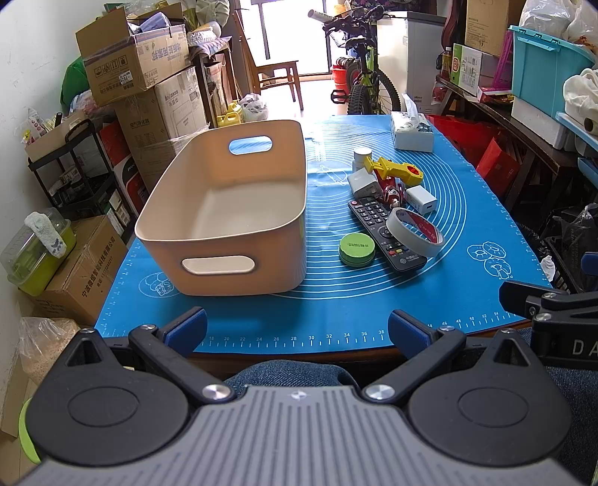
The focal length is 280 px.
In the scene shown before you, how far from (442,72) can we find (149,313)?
1.626m

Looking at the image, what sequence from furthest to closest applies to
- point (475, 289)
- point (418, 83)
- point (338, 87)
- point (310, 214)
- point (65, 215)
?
point (338, 87) > point (418, 83) > point (65, 215) > point (310, 214) > point (475, 289)

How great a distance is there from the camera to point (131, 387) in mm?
53

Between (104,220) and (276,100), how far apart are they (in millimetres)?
2036

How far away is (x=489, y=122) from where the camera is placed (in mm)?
1079

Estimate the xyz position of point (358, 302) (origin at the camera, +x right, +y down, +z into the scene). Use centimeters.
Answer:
(7.1, 7.0, 32.9)

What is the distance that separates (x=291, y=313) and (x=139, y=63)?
1016 mm

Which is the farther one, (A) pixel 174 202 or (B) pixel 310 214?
(B) pixel 310 214

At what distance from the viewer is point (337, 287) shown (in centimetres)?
34.8

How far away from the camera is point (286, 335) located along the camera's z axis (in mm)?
308

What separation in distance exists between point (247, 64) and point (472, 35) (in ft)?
5.332

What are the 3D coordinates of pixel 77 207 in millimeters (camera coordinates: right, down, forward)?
(-993, -164, 939)

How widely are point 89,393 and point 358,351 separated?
27.9 cm

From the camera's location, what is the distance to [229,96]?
1892 mm

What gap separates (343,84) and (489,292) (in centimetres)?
232.5

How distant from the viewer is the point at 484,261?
34.7cm

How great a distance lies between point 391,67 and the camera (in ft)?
5.180

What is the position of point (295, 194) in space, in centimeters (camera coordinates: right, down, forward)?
(-0.9, -8.8, 49.0)

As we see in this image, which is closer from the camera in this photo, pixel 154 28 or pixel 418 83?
pixel 154 28

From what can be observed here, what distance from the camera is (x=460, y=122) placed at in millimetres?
1054

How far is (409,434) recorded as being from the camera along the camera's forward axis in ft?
0.140

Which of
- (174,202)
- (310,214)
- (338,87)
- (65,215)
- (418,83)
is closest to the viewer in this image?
(174,202)

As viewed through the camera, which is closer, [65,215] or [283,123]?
[283,123]
